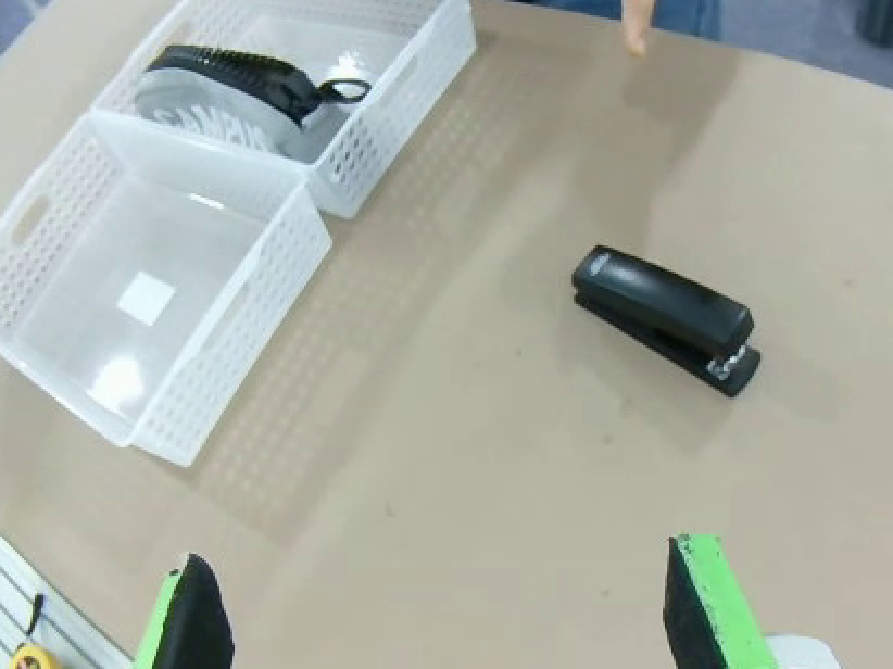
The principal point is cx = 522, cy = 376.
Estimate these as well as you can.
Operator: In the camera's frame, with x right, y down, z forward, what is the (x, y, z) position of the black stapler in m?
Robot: (0.087, -0.033, 0.419)
